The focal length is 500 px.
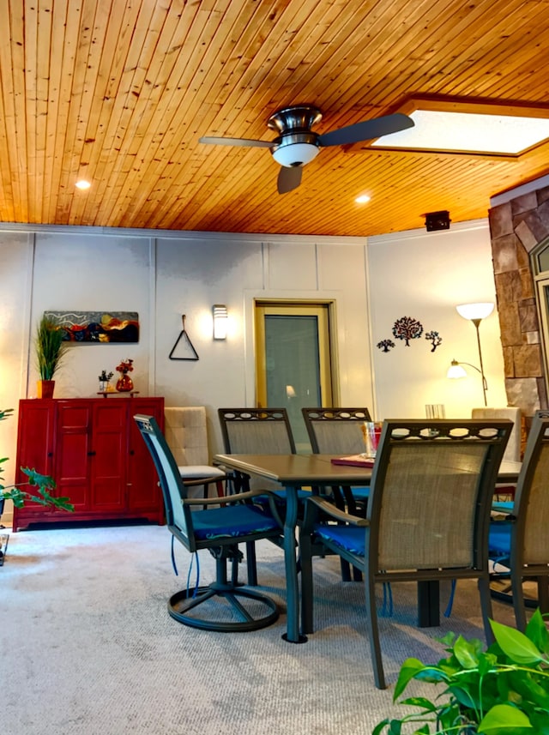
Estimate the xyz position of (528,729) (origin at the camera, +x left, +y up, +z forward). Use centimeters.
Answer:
(-18, -26, 35)

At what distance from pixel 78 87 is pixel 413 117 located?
6.78ft

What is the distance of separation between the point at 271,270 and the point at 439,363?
207cm

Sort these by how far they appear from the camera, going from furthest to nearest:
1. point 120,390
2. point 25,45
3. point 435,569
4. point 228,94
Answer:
1. point 120,390
2. point 228,94
3. point 25,45
4. point 435,569

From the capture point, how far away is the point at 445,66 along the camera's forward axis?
277cm

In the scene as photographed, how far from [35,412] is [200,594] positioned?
8.71 feet

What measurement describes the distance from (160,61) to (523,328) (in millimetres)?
3712

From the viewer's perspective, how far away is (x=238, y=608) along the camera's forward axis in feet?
7.57

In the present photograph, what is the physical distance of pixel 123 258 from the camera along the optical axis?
5.15 m

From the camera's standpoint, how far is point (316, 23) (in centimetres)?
241

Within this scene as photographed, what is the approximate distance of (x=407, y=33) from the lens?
2500mm

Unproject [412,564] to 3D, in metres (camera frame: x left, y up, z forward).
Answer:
(-0.48, -0.69, 1.75)

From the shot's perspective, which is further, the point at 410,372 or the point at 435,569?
the point at 410,372

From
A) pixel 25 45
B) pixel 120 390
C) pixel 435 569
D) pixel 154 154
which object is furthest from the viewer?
pixel 120 390

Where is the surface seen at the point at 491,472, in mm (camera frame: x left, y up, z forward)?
(-764, -369, 1760)

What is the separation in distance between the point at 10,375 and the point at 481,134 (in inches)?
178

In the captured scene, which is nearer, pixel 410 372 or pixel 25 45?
pixel 25 45

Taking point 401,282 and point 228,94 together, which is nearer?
point 228,94

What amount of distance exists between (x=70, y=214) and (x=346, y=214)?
265 cm

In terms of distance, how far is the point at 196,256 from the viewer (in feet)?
17.5

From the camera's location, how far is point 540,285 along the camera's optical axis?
4.46 metres

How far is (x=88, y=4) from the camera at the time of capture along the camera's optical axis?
2242 mm

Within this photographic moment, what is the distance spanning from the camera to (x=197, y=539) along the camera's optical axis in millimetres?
2113
